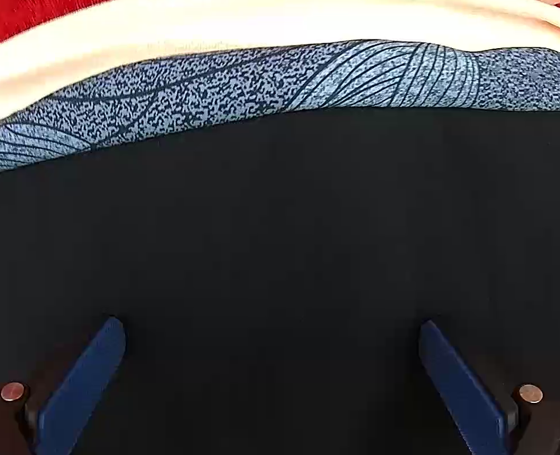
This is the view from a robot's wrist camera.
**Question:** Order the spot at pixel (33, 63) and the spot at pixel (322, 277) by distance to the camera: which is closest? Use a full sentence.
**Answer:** Comparing how far the spot at pixel (33, 63) and the spot at pixel (322, 277) are from the camera, the nearer is the spot at pixel (322, 277).

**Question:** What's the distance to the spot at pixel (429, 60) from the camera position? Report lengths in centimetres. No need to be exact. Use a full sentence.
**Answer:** The z-distance from the camera to the spot at pixel (429, 60) is 12 centimeters.

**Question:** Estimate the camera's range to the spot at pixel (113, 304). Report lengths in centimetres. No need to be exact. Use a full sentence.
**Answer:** The spot at pixel (113, 304) lies at roughly 11 centimeters from the camera.

